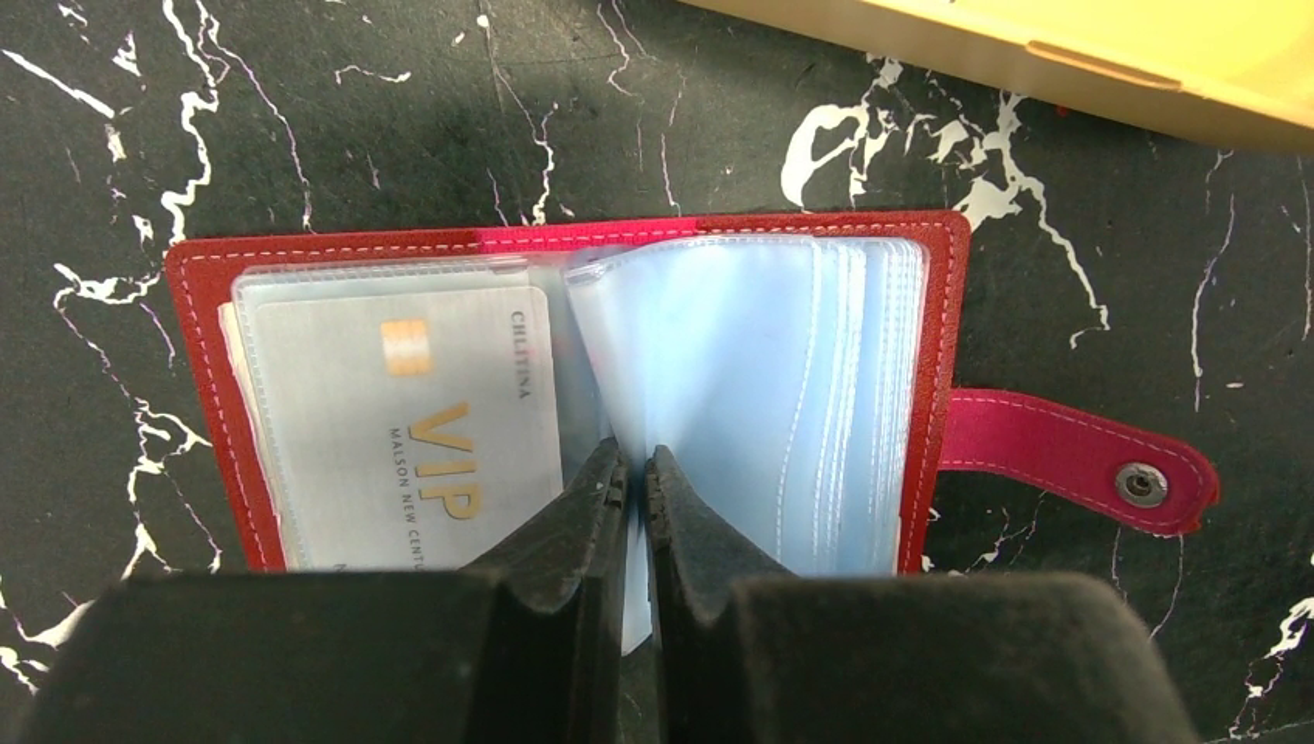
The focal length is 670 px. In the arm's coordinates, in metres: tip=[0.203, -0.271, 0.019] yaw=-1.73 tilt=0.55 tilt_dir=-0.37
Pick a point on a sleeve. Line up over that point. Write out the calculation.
Sleeve: at (742, 388)
Spot straight below the gripper: (631, 449)
Error right in the picture ≈ 0.024 m
Error up in the picture ≈ 0.017 m
Picture right, in the arm's axes = (cos(yaw), sin(yaw)) = (cos(-1.73), sin(-1.73)) = (-0.159, -0.987)
Picture up, in the arm's axes = (-sin(yaw), cos(yaw)) = (0.987, -0.159)
Move = error right * picture right + error up * picture up = 0.024 * (-0.159, -0.987) + 0.017 * (0.987, -0.159) = (0.013, -0.026) m
New position = tip + move = (0.203, -0.271) + (0.013, -0.026) = (0.216, -0.297) m
Distance to move = sqrt(0.013^2 + (-0.026)^2) = 0.029 m
Already lined up (within 0.02 m)? 0.029 >= 0.02, so no
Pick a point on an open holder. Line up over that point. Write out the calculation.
Open holder: at (947, 310)
Spot straight below the gripper: (631, 449)
Error right in the picture ≈ 0.069 m
Error up in the picture ≈ 0.032 m
Picture right, in the arm's axes = (cos(yaw), sin(yaw)) = (cos(-1.73), sin(-1.73)) = (-0.159, -0.987)
Picture up, in the arm's axes = (-sin(yaw), cos(yaw)) = (0.987, -0.159)
Move = error right * picture right + error up * picture up = 0.069 * (-0.159, -0.987) + 0.032 * (0.987, -0.159) = (0.021, -0.073) m
New position = tip + move = (0.203, -0.271) + (0.021, -0.073) = (0.224, -0.344) m
Distance to move = sqrt(0.021^2 + (-0.073)^2) = 0.076 m
Already lined up (within 0.02 m)? 0.076 >= 0.02, so no
